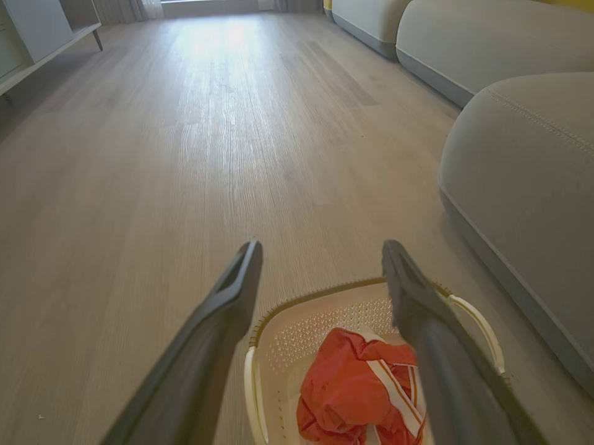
The picture puts the spot at pixel (386, 175) at a depth of 90.5 cm.
Judging by eye, the spot at pixel (236, 154) is 104.7 cm from the camera.
The spot at pixel (146, 73) and the spot at pixel (19, 49) sit about 54.7 cm from each other.
The camera is separated from the spot at pixel (228, 409) by 46.1 cm.
Between the spot at pixel (146, 73) and the spot at pixel (19, 49), the one that lies farther from the camera is the spot at pixel (146, 73).
From the lens, the spot at pixel (85, 105) is about 144.7 cm away.
The estimated distance from the spot at pixel (460, 194) to the spot at pixel (228, 409) is 55.9 cm.
